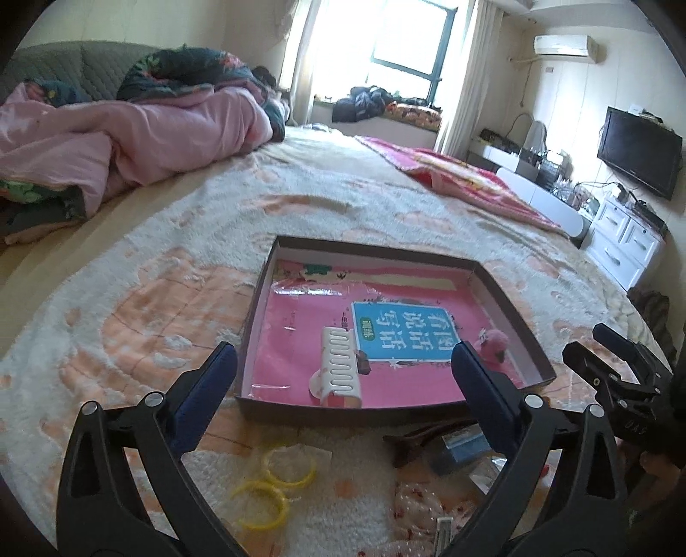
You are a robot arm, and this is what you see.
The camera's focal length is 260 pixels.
<question>Is the dark hair clip seen at (x=407, y=444) in front of the shallow brown box seen at (x=369, y=249), as seen from the camera?</question>
<answer>Yes</answer>
<question>which one is more distant the pink pompom seen at (x=493, y=343) or the surface at (x=359, y=94)
Reply in plain English.</question>
<answer>Between the pink pompom seen at (x=493, y=343) and the surface at (x=359, y=94), the object deeper in the scene is the surface at (x=359, y=94).</answer>
<question>how about the surface at (x=403, y=121), is it farther than 6 meters from the camera</question>
<answer>No</answer>
